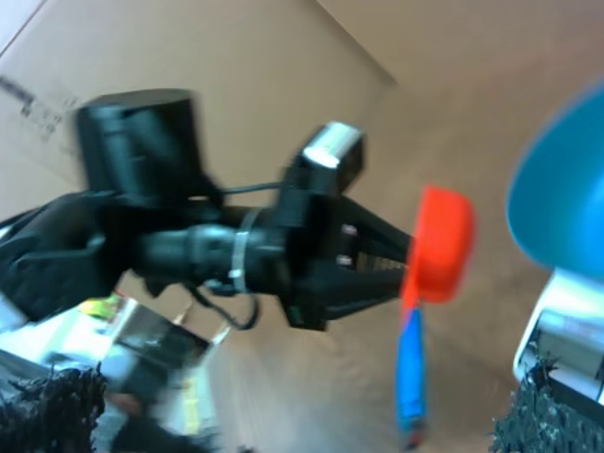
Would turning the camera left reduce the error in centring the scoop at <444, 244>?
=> No
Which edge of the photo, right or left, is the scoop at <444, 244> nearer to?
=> Right
